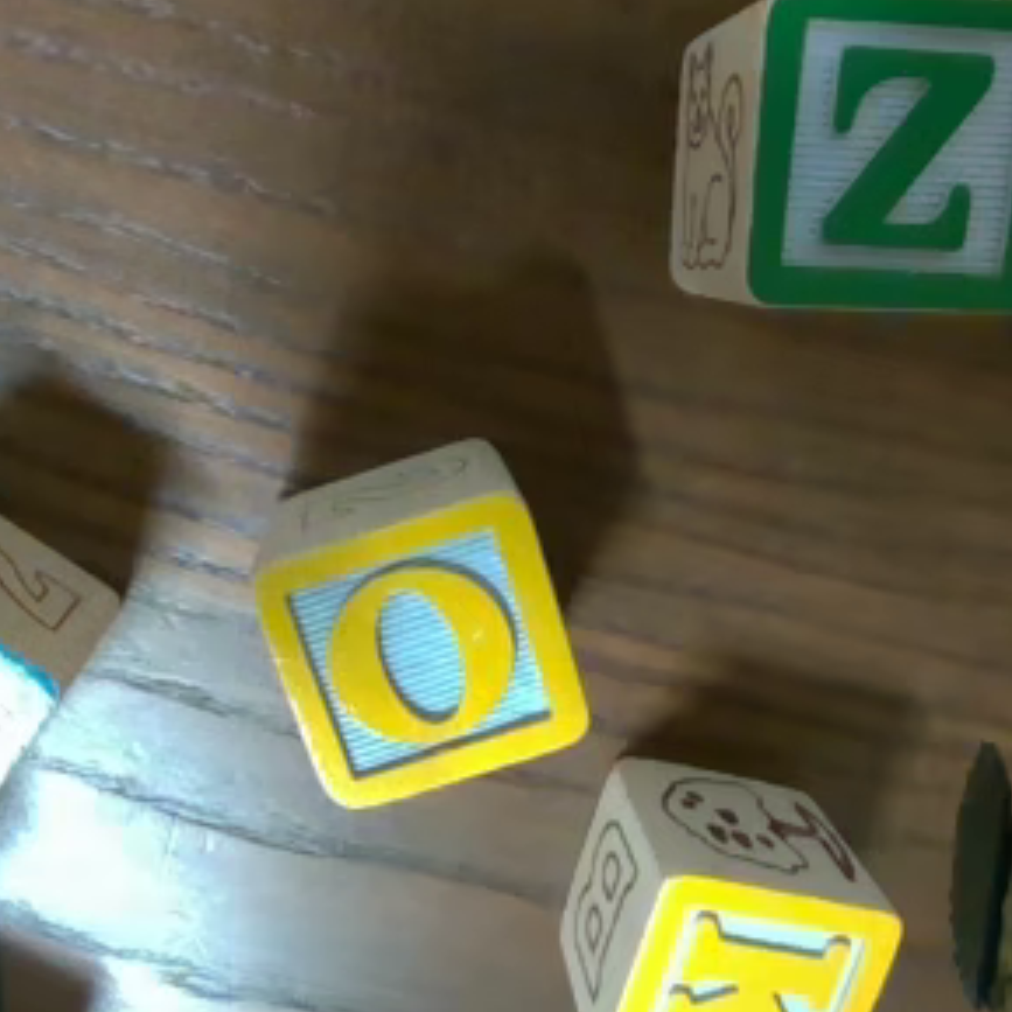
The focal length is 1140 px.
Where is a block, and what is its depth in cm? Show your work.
Location: (407, 607)
Edges: (366, 475), (461, 779)
Apparent span = sqrt((461 - 366)**2 + (779 - 475)**2) = 318 px
Physical span ~ 3.7 cm
Distance from the camera = focal length * physical span / apparent span = 1140 * 3.7 / 318 = 13.3 cm
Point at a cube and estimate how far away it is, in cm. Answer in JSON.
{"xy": [866, 117], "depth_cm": 11.0}
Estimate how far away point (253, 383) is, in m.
0.144
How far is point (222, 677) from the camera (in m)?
0.154
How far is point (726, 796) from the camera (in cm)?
15.4
